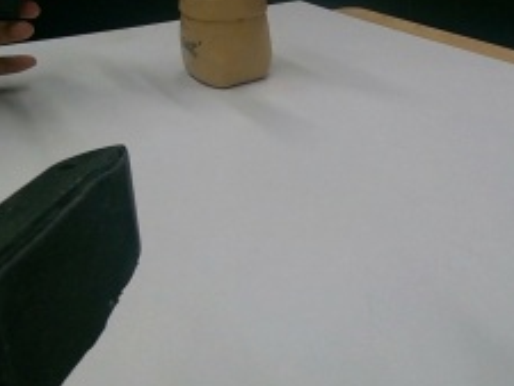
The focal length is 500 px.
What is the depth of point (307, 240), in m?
0.241
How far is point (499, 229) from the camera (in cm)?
25.0
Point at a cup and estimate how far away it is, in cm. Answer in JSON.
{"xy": [225, 26], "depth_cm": 39.6}
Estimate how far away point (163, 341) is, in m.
0.187
